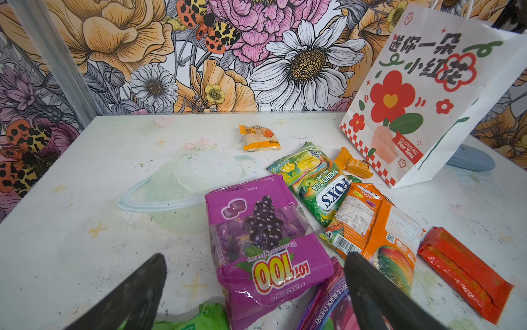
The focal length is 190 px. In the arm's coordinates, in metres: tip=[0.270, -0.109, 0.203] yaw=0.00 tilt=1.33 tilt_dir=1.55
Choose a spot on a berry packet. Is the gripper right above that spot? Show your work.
Berry packet: pixel (328, 311)
Going straight down, the gripper lands: below the picture
Gap right in the picture ~ 0.095 m
Gap up in the picture ~ 0.015 m
Picture right, in the arm's axes = (cos(yaw), sin(yaw)) = (cos(0.00), sin(0.00)) = (1.000, 0.000)
Picture up, in the arm's axes = (-sin(yaw), cos(yaw)) = (0.000, 1.000)
Move = gap right * picture right + gap up * picture up = 0.095 * (1.000, 0.000) + 0.015 * (0.000, 1.000) = (0.095, 0.015) m
New position = tip + move = (0.270, -0.109) + (0.095, 0.015) = (0.365, -0.094) m
Distance to move = sqrt(0.095**2 + 0.015**2) = 0.096 m
Lined up (within 0.02 m)? 0.096 >= 0.02, so no
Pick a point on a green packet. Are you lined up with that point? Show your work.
Green packet: pixel (316, 183)
Going straight down, the gripper lands: below the picture
Gap right in the picture ~ 0.127 m
Gap up in the picture ~ 0.199 m
Picture right, in the arm's axes = (cos(yaw), sin(yaw)) = (cos(0.00), sin(0.00)) = (1.000, 0.000)
Picture up, in the arm's axes = (-sin(yaw), cos(yaw)) = (0.000, 1.000)
Move = gap right * picture right + gap up * picture up = 0.127 * (1.000, 0.000) + 0.199 * (0.000, 1.000) = (0.127, 0.199) m
New position = tip + move = (0.270, -0.109) + (0.127, 0.199) = (0.397, 0.090) m
Distance to move = sqrt(0.127**2 + 0.199**2) = 0.236 m
Lined up (within 0.02 m)? 0.236 >= 0.02, so no
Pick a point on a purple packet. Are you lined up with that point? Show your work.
Purple packet: pixel (257, 228)
Going straight down, the gripper lands: below the picture
Gap right in the picture ~ 0.010 m
Gap up in the picture ~ 0.090 m
Picture right, in the arm's axes = (cos(yaw), sin(yaw)) = (cos(0.00), sin(0.00)) = (1.000, 0.000)
Picture up, in the arm's axes = (-sin(yaw), cos(yaw)) = (0.000, 1.000)
Move = gap right * picture right + gap up * picture up = 0.010 * (1.000, 0.000) + 0.090 * (0.000, 1.000) = (0.010, 0.090) m
New position = tip + move = (0.270, -0.109) + (0.010, 0.090) = (0.280, -0.019) m
Distance to move = sqrt(0.010**2 + 0.090**2) = 0.091 m
Lined up (within 0.02 m)? 0.091 >= 0.02, so no
